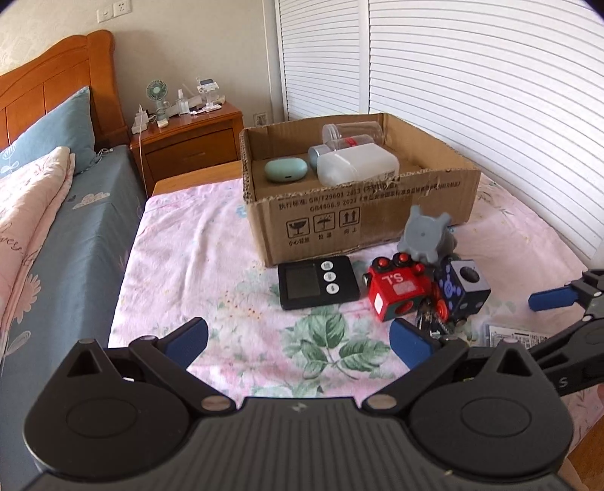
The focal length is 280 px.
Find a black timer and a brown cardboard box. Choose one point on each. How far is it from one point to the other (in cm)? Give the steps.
Black timer: pixel (311, 282), depth ≈ 24.9 cm
Brown cardboard box: pixel (302, 219), depth ≈ 24.3 cm
Difference across the image ≈ 5.6 cm
Depth difference = 24.9 - 24.3 = 0.6 cm
Distance = √(difference across the image² + depth difference²) = √(5.6² + 0.6²) = 5.6 cm
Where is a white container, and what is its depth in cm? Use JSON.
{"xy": [368, 161], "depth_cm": 31.0}
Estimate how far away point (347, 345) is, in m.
0.21
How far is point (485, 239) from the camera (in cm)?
28.3
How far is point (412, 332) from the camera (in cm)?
11.2
